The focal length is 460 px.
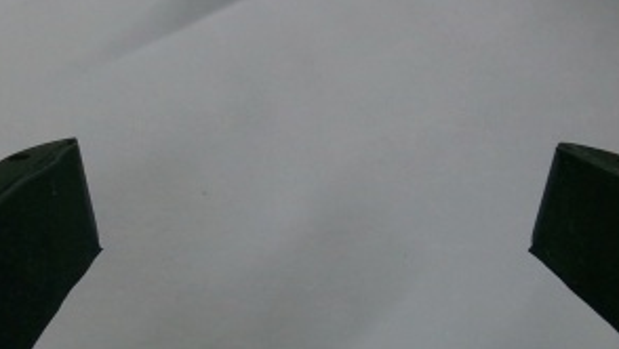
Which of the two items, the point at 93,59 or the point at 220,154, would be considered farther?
the point at 93,59

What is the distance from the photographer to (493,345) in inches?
6.62

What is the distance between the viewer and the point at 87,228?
8.7 centimetres

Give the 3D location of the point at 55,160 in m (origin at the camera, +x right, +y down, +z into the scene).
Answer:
(-0.044, -0.002, 0.077)

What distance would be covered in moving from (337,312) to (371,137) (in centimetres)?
8.7

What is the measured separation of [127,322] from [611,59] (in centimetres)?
29.2

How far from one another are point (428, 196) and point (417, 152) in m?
0.02

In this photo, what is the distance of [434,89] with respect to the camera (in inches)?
9.53

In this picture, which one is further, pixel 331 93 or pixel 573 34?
pixel 573 34

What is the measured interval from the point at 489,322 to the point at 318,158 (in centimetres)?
9.6

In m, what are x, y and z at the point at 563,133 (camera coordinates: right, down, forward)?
(0.127, -0.020, 0.235)

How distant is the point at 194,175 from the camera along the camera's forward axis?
0.19 metres

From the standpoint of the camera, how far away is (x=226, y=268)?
0.561 ft

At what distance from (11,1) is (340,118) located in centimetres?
18.5

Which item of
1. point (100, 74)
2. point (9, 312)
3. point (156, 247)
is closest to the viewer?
point (9, 312)

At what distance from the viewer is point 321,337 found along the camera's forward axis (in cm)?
16.1

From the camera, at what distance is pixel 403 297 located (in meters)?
0.17

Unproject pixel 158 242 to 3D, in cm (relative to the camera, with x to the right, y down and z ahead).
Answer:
(-5.8, 2.6, 17.3)

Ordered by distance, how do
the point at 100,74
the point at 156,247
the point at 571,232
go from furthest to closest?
the point at 100,74 > the point at 156,247 > the point at 571,232

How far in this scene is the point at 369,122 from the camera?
0.731 ft

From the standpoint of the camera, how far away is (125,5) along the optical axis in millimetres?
249

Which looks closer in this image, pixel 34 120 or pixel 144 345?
pixel 144 345
